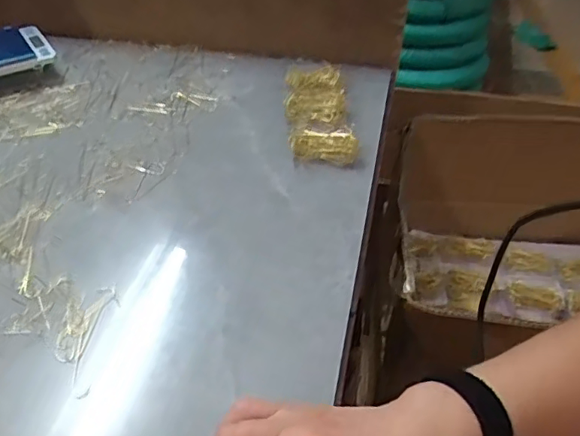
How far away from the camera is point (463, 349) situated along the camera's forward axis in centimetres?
67.7

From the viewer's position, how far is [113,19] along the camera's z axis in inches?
33.79

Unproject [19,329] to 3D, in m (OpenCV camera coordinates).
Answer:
(-0.217, 0.089, 0.447)

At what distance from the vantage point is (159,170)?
1.970 ft

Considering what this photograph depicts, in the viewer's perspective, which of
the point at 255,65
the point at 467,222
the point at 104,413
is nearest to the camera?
the point at 104,413

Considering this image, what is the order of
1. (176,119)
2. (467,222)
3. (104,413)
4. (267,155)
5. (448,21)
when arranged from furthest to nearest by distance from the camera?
(448,21) > (467,222) > (176,119) > (267,155) > (104,413)

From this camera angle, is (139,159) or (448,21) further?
(448,21)

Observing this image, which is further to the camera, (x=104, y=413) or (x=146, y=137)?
(x=146, y=137)

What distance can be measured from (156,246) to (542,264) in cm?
62.3

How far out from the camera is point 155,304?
459mm

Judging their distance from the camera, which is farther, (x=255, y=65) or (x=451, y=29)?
(x=451, y=29)

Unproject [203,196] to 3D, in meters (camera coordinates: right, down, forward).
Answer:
(-0.087, -0.022, 0.563)

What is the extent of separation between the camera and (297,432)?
299 millimetres

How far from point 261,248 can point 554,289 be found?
53.9 cm

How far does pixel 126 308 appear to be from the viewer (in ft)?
1.505

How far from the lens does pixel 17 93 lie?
736mm

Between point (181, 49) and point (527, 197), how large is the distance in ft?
2.025

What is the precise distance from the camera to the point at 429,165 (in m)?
0.824

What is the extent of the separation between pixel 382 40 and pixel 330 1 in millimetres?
176

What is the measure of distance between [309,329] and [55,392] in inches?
7.63

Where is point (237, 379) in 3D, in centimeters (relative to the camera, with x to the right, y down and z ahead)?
(-3.8, 11.8, 40.6)

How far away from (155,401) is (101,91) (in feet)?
1.573

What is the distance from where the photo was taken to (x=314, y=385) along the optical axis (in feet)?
1.345
